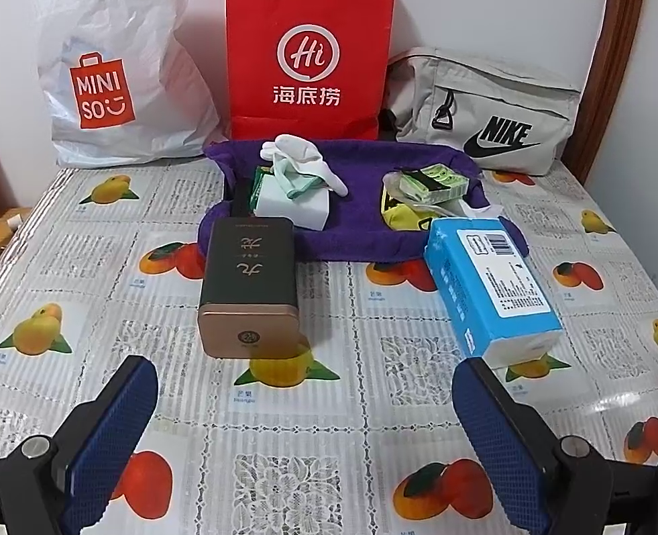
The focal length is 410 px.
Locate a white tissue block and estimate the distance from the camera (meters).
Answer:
[296, 203], 0.451 meters

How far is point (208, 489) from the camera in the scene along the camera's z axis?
261 millimetres

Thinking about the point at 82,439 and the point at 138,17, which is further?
the point at 138,17

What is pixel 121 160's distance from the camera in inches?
20.62

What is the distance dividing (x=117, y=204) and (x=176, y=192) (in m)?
0.08

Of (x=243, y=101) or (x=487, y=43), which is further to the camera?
(x=487, y=43)

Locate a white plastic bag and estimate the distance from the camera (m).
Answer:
(121,66), 0.411 m

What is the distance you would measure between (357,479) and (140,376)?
0.24 meters

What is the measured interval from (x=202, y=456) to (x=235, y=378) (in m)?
0.08

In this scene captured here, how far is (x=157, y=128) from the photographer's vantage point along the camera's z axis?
1.628 ft

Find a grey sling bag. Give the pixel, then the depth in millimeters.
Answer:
[487, 113], 573 millimeters

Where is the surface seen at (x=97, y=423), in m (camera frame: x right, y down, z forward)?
(-0.050, 0.035, 0.076)

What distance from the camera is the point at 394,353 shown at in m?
0.37

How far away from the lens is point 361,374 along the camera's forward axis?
1.155 ft

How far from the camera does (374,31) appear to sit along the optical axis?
49.5 centimetres

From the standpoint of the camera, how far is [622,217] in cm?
69.1

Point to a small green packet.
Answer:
(433, 185)

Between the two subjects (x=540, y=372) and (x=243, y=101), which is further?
(x=243, y=101)

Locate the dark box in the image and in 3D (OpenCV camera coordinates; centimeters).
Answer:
(250, 297), at (-6.2, 2.4, 32.1)

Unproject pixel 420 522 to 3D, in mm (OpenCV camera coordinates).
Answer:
(71, 190, 260)

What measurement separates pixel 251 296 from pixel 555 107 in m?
0.60

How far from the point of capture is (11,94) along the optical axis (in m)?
0.56

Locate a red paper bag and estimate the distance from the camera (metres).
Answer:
(309, 52), 0.510 metres
